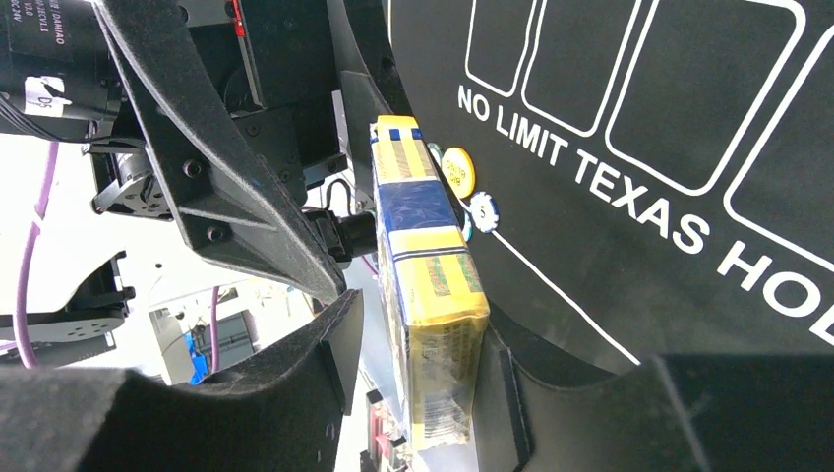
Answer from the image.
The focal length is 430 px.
L/R of the white blue-edged round poker chip at x=482, y=204 w.r.t. gripper: Right
distance camera to the white blue-edged round poker chip at x=482, y=204: 15.9 inches
